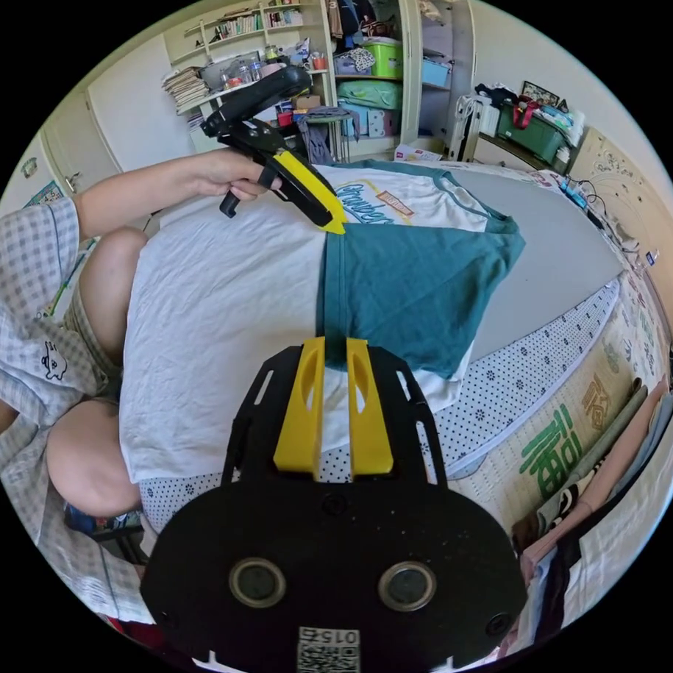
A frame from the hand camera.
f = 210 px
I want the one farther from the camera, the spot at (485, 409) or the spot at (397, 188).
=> the spot at (397, 188)
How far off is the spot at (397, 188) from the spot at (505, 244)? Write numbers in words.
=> eleven inches
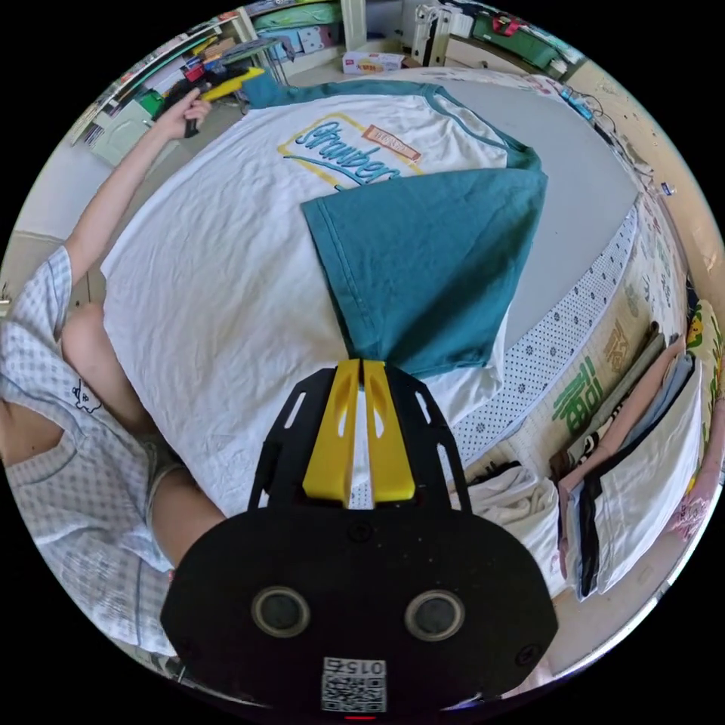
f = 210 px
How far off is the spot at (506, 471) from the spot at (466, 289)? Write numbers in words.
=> ten inches
